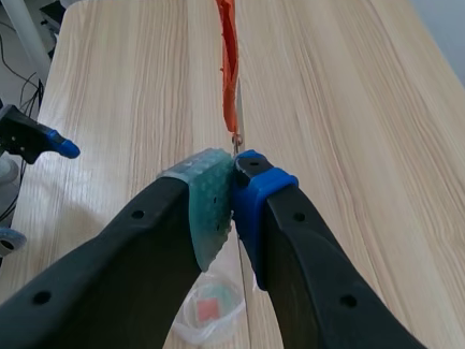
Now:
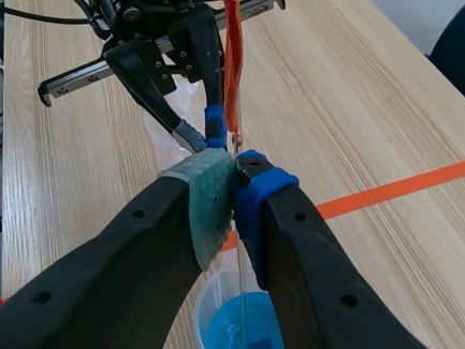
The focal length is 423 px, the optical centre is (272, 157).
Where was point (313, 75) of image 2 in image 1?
[373, 189]
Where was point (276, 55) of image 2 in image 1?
[334, 153]
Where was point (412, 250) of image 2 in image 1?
out of view
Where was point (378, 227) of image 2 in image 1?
out of view
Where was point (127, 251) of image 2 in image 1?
on the gripper
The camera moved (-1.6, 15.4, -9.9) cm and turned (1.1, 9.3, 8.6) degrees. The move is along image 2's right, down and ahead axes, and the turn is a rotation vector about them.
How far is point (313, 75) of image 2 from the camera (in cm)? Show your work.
In image 1: (373, 189)
Lens distortion: small
Without the rotation = (373, 189) rotated by (-1.1, -9.3, -8.6) degrees = (307, 186)
Disparity in y = 186 - 75 = 111 px
Pixels from centre = 186 - 157 = 29 px
Depth = (focal length * move down - pixels from centre * move ahead) / disparity = (423 * 15.4 - 29 * (-9.9)) / 111 = (6514.2 - (-287.1)) / 111 = 6801.3 / 111 = 61.3 cm
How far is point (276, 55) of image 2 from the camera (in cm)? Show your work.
In image 1: (334, 153)
Lens distortion: small
Without the rotation = (334, 153) rotated by (-1.1, -9.3, -8.6) degrees = (264, 157)
Disparity in y = 157 - 55 = 102 px
Pixels from centre = 157 - 157 = 0 px
Depth = (focal length * move down - pixels from centre * move ahead) / disparity = (423 * 15.4 - 0 * (-9.9)) / 102 = (6514.2 - 0) / 102 = 6514.2 / 102 = 63.9 cm
